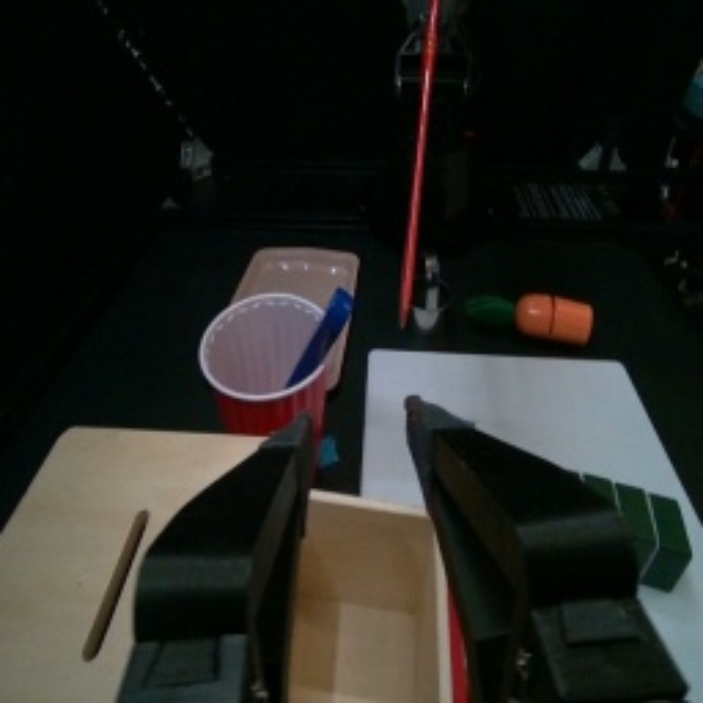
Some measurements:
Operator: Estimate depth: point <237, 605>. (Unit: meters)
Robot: 0.059
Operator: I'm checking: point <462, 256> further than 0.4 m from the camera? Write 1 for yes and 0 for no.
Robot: 1
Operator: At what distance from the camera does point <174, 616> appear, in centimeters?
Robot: 6.0
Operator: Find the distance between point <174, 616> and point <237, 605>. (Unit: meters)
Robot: 0.009
